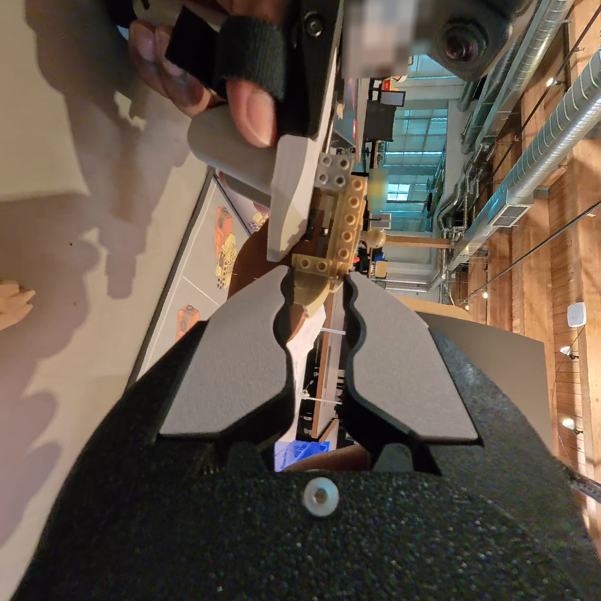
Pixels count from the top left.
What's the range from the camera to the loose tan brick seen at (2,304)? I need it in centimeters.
12.2 centimeters

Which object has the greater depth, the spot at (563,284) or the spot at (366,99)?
The spot at (563,284)

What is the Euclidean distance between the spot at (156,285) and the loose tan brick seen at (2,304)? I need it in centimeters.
8.8 centimeters

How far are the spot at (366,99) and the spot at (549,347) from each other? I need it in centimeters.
398.5 centimeters

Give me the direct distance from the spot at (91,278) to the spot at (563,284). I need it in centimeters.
517.4 centimeters

